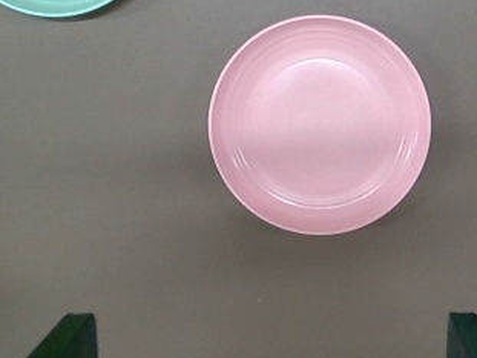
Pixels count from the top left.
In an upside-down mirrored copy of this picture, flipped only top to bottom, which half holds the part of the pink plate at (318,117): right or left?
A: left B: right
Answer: B
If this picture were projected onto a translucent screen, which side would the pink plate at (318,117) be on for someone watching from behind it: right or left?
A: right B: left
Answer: B
